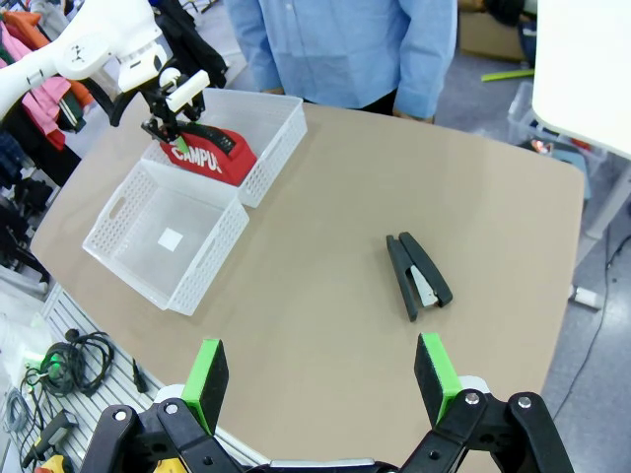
In this image, the depth of the spot at [417, 269] is roughly 46.0 centimeters.
A string stretched from the spot at [500, 286] to the spot at [179, 202] would measure 58.4 centimeters.
For the spot at [179, 202] versus the spot at [500, 286], closer to the camera is the spot at [500, 286].
Comparing the spot at [122, 44] and the spot at [271, 112], the more distant object is the spot at [271, 112].
The spot at [505, 369] appears at a camera distance of 39.0 centimeters.
